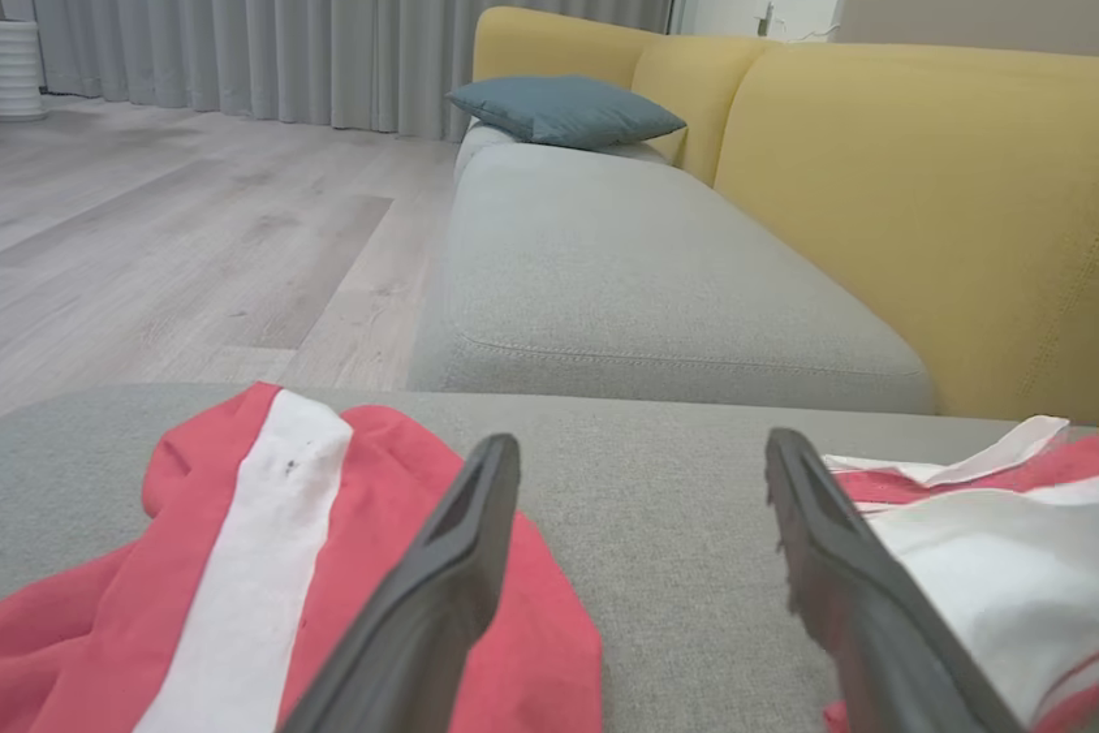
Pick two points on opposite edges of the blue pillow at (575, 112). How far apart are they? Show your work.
True size: about 54.1 cm
Edges: (468, 112), (669, 112)
Apparent size = 669 - 468 = 201 px
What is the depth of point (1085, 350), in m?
0.639
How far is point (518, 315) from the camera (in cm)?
61.6
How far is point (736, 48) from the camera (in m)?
1.612
